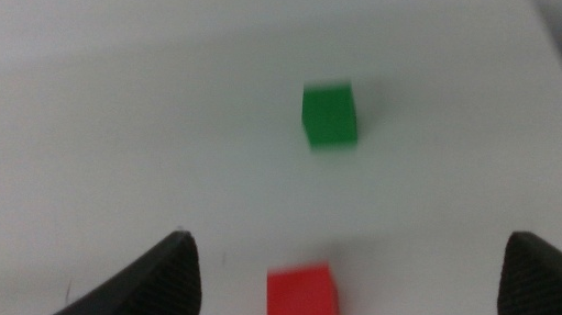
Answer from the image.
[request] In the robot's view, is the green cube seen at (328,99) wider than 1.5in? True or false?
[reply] True.
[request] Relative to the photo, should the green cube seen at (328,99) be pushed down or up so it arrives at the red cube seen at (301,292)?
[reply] Down.
